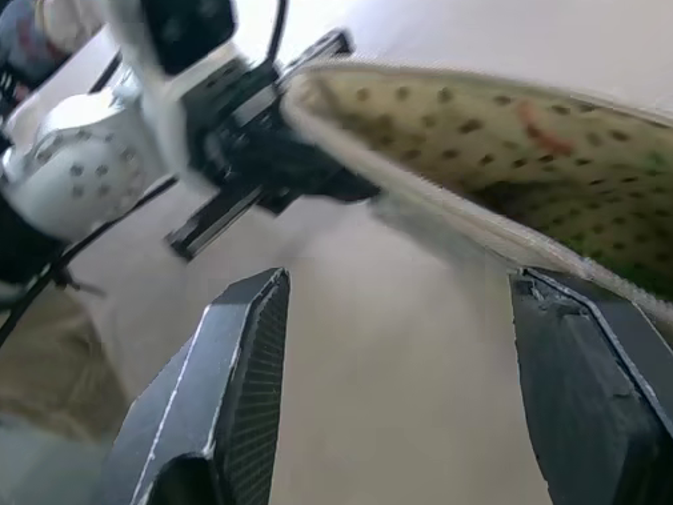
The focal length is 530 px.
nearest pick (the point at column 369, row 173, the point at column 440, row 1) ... the point at column 369, row 173
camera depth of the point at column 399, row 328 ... 23.6 centimetres
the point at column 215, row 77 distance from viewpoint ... 22.5 centimetres
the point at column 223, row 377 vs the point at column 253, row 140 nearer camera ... the point at column 223, row 377
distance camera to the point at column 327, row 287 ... 26.7 centimetres
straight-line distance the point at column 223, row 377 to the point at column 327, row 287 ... 20.1 centimetres
